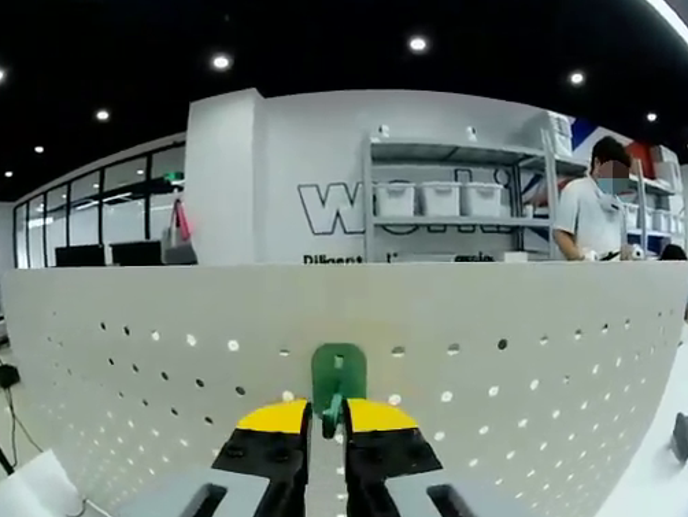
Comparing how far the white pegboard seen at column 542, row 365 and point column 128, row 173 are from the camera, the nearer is the white pegboard seen at column 542, row 365.
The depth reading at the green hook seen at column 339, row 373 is 0.12 meters.
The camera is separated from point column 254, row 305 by 0.13 meters.
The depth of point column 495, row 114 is 2.40 meters.
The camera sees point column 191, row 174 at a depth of 2.33 meters.
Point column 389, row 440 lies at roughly 0.08 meters from the camera.
